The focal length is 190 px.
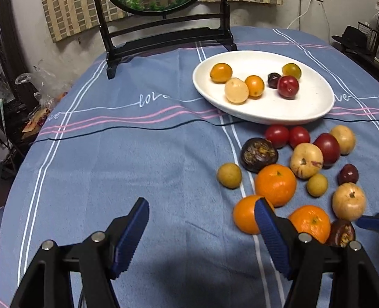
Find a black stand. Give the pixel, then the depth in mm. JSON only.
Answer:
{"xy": [167, 40], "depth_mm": 455}

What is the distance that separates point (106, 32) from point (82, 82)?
15.2 centimetres

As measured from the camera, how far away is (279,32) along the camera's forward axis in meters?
0.513

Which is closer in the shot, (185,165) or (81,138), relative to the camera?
(185,165)

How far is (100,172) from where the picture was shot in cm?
23.2

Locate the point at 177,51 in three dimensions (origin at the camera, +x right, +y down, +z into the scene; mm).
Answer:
(-37, -285, 468)

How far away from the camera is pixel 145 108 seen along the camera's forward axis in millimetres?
308

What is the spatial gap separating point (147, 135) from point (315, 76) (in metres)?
0.337

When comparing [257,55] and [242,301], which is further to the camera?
[257,55]

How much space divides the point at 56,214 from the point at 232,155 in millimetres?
246

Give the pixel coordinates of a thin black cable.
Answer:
(139, 128)

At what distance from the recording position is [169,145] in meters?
0.248

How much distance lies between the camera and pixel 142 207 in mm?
106

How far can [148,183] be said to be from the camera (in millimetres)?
214

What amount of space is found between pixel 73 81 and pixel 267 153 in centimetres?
143.9

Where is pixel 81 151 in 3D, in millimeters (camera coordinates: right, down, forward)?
(-170, -3, 259)

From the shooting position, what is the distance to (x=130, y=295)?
13.3 cm

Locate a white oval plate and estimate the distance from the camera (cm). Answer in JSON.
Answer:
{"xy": [317, 107], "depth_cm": 25.3}

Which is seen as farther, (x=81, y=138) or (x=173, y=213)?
(x=81, y=138)

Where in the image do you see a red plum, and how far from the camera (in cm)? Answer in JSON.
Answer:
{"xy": [288, 86], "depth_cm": 25.9}

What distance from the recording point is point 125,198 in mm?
204
